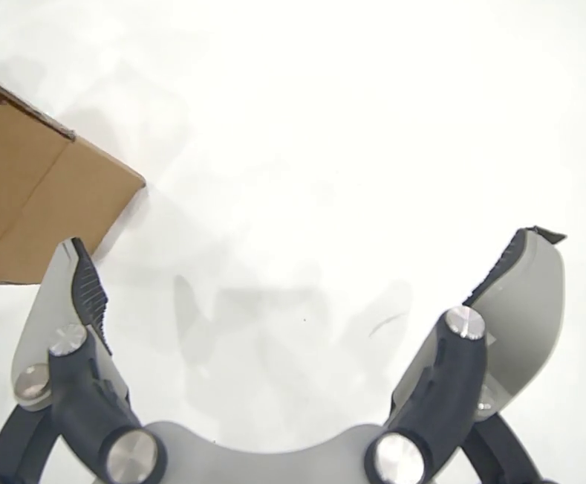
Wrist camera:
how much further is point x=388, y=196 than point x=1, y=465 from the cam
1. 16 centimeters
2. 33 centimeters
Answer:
1
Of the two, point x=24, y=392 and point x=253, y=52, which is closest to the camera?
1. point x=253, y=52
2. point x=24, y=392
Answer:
2
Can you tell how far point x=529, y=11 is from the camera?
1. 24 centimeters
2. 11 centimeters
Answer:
1
